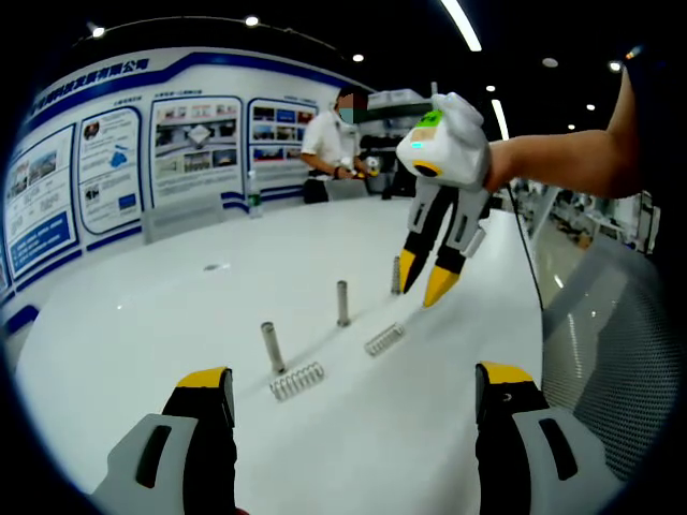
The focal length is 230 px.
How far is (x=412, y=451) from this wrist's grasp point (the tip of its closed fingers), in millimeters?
92

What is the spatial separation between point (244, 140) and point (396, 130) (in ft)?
5.780

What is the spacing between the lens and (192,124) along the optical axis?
139.2 centimetres

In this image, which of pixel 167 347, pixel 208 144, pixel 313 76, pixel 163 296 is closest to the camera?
pixel 167 347

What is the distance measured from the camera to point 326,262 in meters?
0.471

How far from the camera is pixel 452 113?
0.130 meters

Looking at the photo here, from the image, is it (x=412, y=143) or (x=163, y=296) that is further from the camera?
(x=163, y=296)

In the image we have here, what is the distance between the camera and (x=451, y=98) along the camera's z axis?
12.7 cm

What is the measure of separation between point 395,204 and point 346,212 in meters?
0.407

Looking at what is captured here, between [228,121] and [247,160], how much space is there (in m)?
0.470

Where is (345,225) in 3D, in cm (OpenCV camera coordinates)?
(-1.4, -13.1, 78.1)

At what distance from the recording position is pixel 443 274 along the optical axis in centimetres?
20.4

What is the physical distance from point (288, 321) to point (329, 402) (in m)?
0.136

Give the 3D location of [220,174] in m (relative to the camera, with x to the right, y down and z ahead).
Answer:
(-1.215, -0.846, 1.787)

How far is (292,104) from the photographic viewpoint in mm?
2076

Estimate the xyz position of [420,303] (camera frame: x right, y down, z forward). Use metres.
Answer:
(0.104, 0.058, 0.319)

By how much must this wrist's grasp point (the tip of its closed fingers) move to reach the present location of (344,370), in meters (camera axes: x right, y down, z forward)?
(-0.008, 0.047, 0.091)

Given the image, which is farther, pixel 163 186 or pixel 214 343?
pixel 163 186

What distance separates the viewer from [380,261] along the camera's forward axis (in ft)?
1.547

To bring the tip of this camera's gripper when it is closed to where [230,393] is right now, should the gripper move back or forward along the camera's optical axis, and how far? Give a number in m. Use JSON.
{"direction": "back", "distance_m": 0.029}

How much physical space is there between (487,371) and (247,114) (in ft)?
8.269

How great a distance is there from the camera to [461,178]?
16.1 cm

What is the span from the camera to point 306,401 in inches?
6.70

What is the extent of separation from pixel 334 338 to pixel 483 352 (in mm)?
175

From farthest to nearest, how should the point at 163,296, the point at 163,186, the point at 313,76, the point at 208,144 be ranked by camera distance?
the point at 313,76 > the point at 208,144 > the point at 163,186 > the point at 163,296

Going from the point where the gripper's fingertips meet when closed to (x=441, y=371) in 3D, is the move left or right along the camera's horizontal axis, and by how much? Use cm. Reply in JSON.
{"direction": "right", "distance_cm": 8.9}

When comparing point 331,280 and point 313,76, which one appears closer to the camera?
point 331,280
